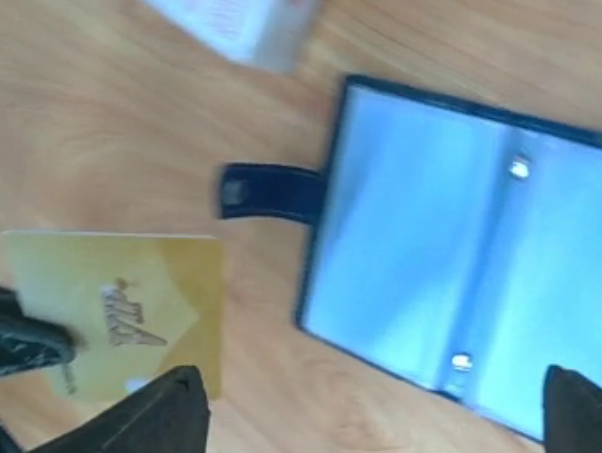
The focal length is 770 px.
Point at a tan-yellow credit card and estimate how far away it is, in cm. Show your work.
Pixel: (127, 288)
Opposite edges: (27, 315), (221, 315)
Size in the image = 221 - 27 = 194 px
Physical size ≈ 5.4 cm
Depth = focal length × physical size / size in the image = 770 × 5.4 / 194 = 21.4 cm
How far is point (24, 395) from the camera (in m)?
0.437
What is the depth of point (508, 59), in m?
0.256
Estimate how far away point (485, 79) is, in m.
0.262
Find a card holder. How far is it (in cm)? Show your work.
Pixel: (529, 243)
Opposite edges: (453, 398), (521, 117)
Size in the image = √((521 - 453)² + (398 - 117)²) = 289 px
Physical size ≈ 9.8 cm
Depth = focal length × physical size / size in the image = 770 × 9.8 / 289 = 26.1 cm
